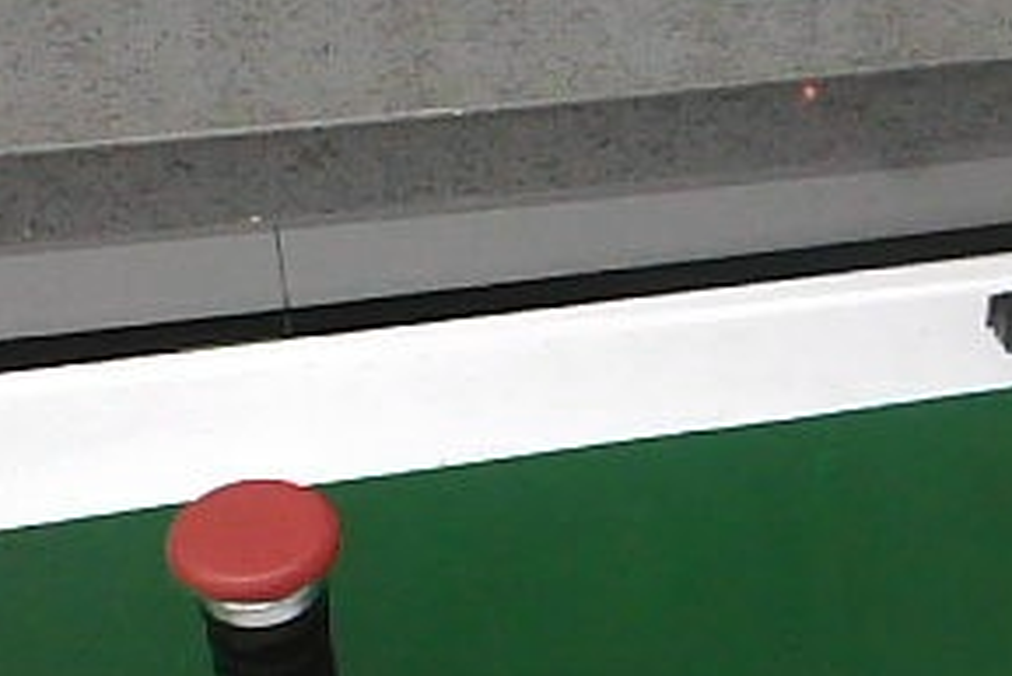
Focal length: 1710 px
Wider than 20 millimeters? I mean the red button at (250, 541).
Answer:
yes
